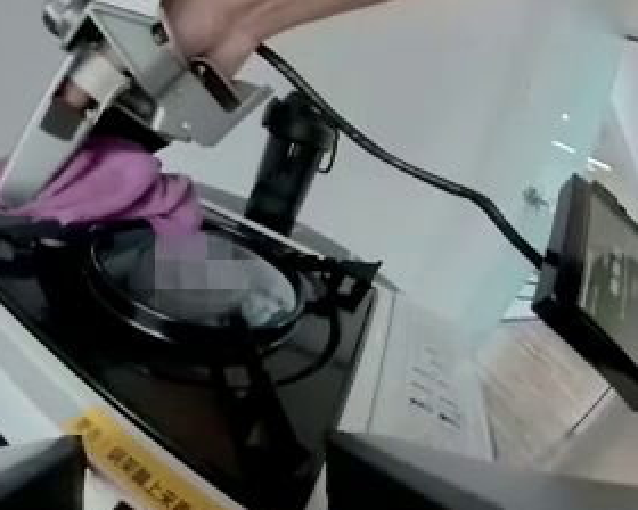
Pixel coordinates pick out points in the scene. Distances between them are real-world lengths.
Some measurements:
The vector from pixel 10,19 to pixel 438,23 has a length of 132.2 centimetres.
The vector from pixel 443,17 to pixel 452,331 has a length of 130.9 centimetres.
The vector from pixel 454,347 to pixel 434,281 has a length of 168.3 centimetres.
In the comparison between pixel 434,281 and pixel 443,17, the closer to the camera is pixel 443,17.
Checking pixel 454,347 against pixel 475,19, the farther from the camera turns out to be pixel 475,19.
